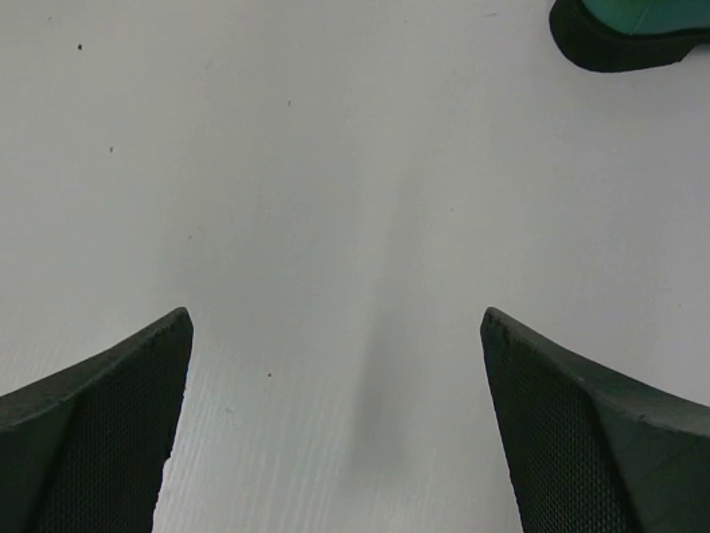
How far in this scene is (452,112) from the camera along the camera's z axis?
347 millimetres

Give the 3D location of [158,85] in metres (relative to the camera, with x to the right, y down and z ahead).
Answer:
(-0.133, -0.122, 0.345)

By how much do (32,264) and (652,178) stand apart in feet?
1.271

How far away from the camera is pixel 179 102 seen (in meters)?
0.341

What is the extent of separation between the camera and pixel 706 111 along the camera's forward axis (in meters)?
0.357

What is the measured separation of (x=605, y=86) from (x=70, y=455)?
383mm

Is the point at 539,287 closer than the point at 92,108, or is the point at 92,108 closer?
the point at 539,287

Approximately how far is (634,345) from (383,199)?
0.167 meters

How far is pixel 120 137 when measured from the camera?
33.2 cm

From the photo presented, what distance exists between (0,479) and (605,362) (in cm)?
30.1

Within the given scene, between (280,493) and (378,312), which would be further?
(378,312)

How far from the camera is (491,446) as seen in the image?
28.5 centimetres

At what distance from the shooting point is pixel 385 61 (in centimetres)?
35.8

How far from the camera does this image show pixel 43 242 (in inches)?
12.13

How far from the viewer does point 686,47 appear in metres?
0.349

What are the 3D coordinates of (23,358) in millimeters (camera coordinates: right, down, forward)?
(-185, 51, 287)

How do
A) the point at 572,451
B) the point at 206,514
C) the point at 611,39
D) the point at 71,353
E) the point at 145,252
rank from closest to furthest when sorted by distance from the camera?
the point at 572,451 → the point at 206,514 → the point at 71,353 → the point at 145,252 → the point at 611,39

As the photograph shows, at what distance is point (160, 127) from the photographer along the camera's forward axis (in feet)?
1.100

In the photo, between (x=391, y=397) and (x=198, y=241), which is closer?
(x=391, y=397)

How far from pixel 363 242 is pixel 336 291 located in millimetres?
34

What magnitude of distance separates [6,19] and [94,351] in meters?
0.254

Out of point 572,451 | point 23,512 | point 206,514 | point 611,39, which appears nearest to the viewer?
point 23,512

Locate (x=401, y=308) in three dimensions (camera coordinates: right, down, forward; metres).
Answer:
(0.026, 0.024, 0.305)
